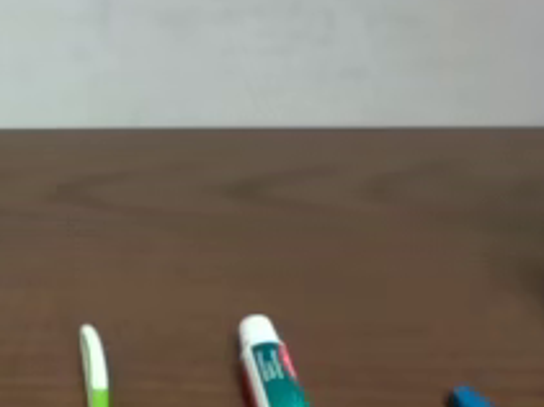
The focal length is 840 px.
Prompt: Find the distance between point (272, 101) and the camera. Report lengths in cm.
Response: It's 64.7 centimeters away.

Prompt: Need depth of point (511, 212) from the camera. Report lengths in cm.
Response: I'd say 58.3 centimeters.

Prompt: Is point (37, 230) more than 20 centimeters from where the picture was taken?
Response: Yes.

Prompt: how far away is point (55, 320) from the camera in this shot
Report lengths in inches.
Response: Around 15.8 inches.

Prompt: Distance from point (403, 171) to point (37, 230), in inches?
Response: About 10.5 inches.

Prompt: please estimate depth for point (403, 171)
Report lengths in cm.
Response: 61.9 centimeters from the camera.

